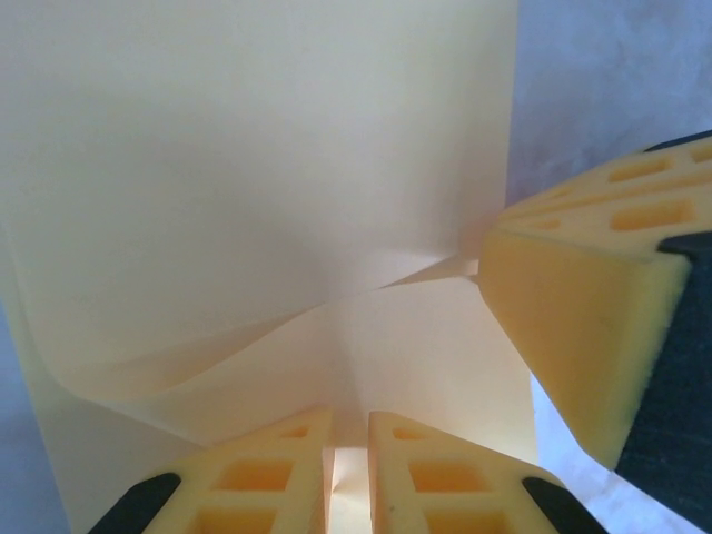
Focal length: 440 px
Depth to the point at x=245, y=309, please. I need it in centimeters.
7.6 cm
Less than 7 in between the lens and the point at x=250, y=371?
Yes
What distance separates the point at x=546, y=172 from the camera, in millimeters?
104 mm
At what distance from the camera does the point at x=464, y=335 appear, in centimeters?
10.4 cm
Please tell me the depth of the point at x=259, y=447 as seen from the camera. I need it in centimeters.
7.2 cm
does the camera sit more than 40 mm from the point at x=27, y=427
Yes
